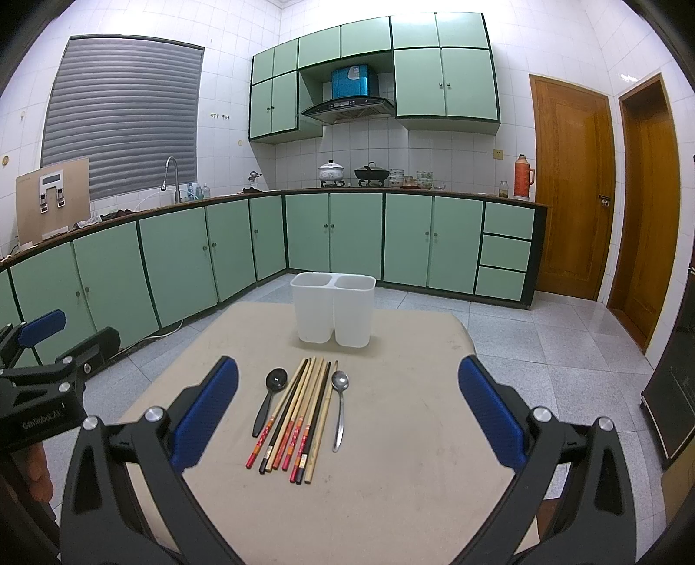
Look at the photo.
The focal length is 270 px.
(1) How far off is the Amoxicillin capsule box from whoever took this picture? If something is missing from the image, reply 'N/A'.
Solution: N/A
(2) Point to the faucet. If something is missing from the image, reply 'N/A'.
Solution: (176, 171)
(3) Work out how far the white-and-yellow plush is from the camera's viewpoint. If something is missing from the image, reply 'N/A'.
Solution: N/A
